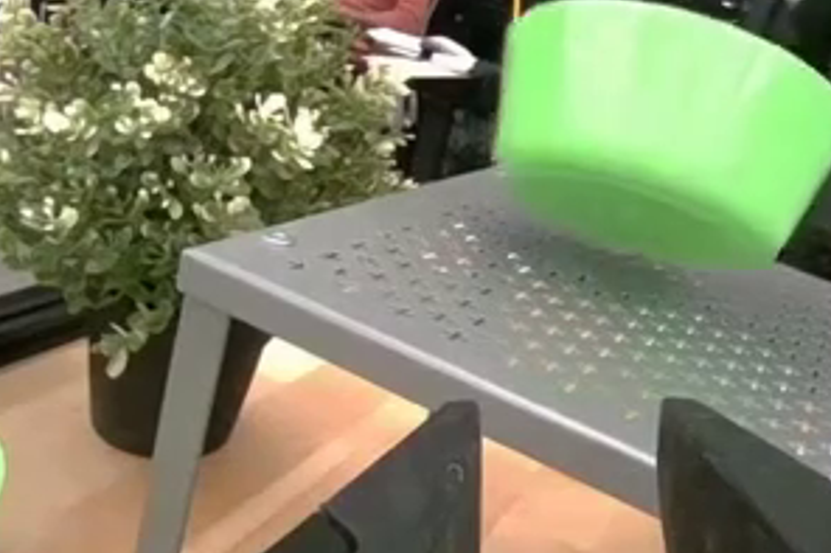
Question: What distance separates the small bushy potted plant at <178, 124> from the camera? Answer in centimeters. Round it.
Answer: roughly 31 centimeters

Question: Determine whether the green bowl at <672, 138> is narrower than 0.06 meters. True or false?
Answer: false

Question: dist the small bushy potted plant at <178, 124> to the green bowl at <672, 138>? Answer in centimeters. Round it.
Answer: roughly 17 centimeters

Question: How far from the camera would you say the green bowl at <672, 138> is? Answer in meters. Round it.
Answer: roughly 0.26 meters

